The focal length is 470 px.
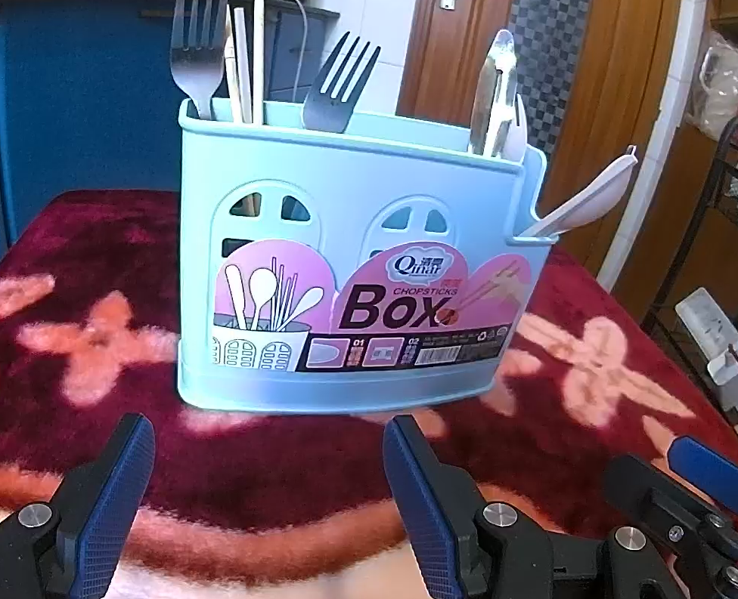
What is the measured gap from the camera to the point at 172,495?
0.544 feet

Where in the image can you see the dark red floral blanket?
(252,480)

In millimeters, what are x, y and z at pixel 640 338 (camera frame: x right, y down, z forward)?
(266, 36, 397)

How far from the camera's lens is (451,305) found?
0.740 ft

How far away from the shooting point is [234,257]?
0.180 metres

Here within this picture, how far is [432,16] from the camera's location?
4.263 feet

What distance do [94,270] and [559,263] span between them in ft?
1.483

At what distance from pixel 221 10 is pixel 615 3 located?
1547 mm

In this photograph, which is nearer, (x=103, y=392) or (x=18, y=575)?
(x=18, y=575)

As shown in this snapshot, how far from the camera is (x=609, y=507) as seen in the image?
211mm

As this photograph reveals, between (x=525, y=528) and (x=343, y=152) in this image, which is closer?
(x=525, y=528)

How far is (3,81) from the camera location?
1.373ft

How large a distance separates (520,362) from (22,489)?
0.306 m

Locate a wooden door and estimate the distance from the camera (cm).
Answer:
(546, 11), 121.4 cm

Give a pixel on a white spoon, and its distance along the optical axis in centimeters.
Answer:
(584, 203), 21.2 centimeters

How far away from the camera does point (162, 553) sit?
0.142m

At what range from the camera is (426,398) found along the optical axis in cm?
26.2

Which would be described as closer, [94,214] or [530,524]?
[530,524]

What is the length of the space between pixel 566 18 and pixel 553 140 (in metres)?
0.418

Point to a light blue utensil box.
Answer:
(342, 251)

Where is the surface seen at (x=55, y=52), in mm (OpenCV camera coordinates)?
(-425, -362, 485)
